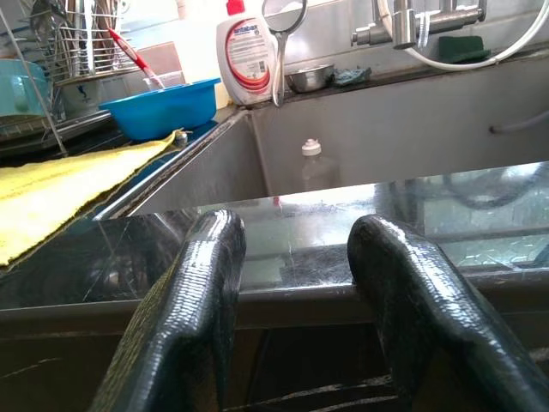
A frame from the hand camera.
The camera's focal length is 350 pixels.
Query: What is the depth value of point (x=51, y=64)?
Result: I'd estimate 0.490m.
Query: Compare the depth of point (x=99, y=329) and point (x=6, y=93); which is closer to the camera?
Result: Point (x=99, y=329), by the look of it.
Query: What distance is point (x=84, y=321) from the camera at?
Result: Point (x=84, y=321) sits about 0.135m away.
Query: Is the gap between the camera and point (x=76, y=67) smaller than 0.3m? Write 1 for yes and 0 for no.
Result: 0
Query: Based on this photo, what's the distance between point (x=86, y=92) and point (x=51, y=64)?
Result: Roughly 0.093m.
